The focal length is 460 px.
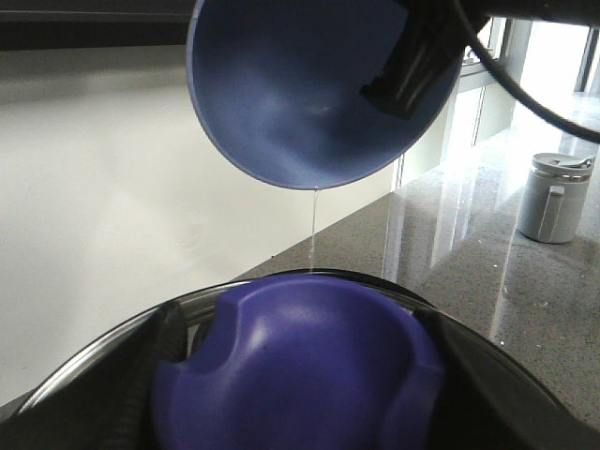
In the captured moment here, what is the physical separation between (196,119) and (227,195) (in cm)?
10.4

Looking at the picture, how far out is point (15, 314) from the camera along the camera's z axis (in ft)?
1.284

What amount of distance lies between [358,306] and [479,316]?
1.639ft

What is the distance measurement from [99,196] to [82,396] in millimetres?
388

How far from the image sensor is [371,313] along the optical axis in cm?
9.7

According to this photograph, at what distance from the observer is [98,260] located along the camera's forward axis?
0.439 metres

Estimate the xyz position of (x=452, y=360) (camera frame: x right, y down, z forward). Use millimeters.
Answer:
(27, 27, 83)

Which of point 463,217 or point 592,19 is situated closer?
point 592,19

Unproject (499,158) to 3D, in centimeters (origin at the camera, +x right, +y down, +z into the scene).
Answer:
(47.5, -11.3, 111.3)

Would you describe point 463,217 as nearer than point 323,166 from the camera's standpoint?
No

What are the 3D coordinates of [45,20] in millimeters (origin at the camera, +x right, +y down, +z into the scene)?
(-158, -115, 290)

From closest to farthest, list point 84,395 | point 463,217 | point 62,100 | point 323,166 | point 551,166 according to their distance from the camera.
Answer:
point 84,395
point 323,166
point 62,100
point 551,166
point 463,217

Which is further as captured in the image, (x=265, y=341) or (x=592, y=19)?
(x=592, y=19)

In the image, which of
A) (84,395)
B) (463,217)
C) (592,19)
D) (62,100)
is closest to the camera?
(84,395)

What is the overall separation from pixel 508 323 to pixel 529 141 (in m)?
0.883

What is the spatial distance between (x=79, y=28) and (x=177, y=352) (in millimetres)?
288

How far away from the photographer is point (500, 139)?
1.278 m

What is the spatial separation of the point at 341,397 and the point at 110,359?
42 millimetres

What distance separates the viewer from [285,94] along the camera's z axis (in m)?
0.310

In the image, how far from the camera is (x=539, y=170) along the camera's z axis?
2.322 feet

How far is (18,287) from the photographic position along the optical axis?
0.387m

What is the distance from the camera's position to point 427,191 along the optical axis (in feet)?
2.971

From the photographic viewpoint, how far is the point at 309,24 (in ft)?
0.970
